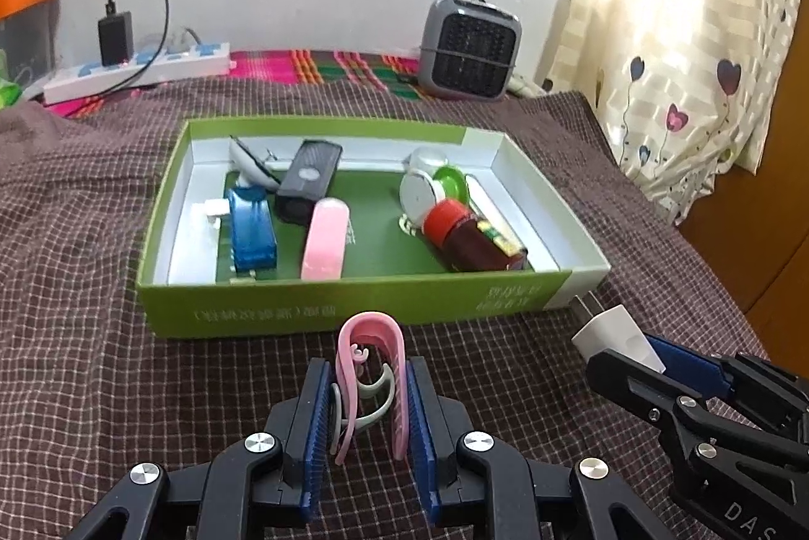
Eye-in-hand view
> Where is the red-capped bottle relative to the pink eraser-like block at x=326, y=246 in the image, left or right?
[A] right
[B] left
A
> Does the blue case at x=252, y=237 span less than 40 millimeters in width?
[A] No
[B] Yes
B
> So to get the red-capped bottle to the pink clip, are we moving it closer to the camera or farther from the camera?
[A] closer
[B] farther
A
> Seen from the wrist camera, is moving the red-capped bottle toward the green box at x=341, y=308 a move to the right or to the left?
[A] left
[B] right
A
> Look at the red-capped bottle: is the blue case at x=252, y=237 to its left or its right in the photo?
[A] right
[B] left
B
